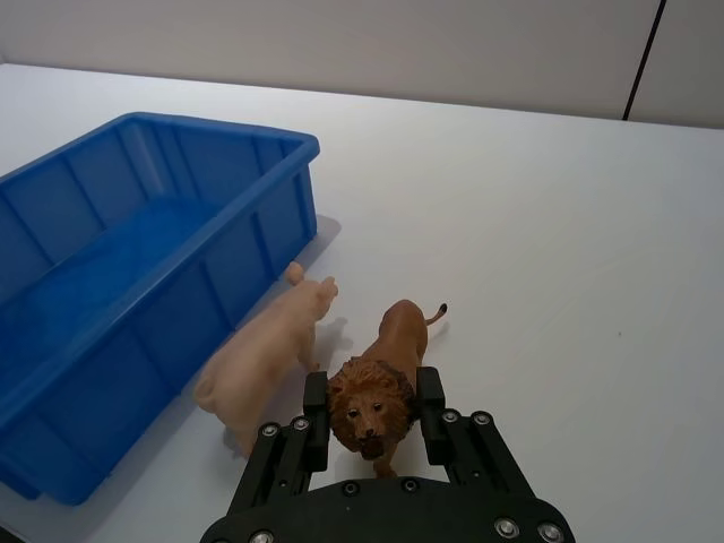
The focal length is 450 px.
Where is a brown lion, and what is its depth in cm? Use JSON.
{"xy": [399, 330], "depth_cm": 18.6}
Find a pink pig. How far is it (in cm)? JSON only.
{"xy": [266, 367], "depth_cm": 19.2}
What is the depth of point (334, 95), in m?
0.536
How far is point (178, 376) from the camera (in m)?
0.236
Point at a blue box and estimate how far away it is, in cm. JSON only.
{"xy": [244, 255], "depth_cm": 26.1}
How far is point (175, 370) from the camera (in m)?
0.233
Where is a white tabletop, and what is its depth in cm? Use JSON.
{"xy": [566, 216], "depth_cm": 33.0}
